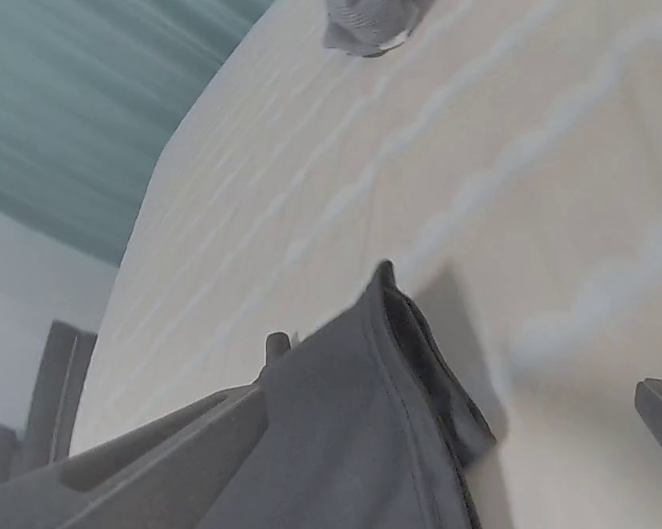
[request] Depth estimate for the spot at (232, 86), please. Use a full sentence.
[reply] The camera sees the spot at (232, 86) at a depth of 863 millimeters.
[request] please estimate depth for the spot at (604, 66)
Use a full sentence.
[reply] The distance from the camera to the spot at (604, 66) is 130 millimeters.
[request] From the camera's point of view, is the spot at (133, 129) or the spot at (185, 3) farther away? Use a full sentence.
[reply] Between the spot at (185, 3) and the spot at (133, 129), the greater distance from the camera belongs to the spot at (133, 129).
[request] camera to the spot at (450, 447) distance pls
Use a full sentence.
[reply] The distance between the lens and the spot at (450, 447) is 128 millimeters.
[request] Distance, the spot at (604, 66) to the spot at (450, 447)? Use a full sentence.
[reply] The real-world distance between the spot at (604, 66) and the spot at (450, 447) is approximately 161 millimeters.
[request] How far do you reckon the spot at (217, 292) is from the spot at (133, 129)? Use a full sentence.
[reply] The estimated distance from the spot at (133, 129) to the spot at (217, 292) is 1811 millimeters.
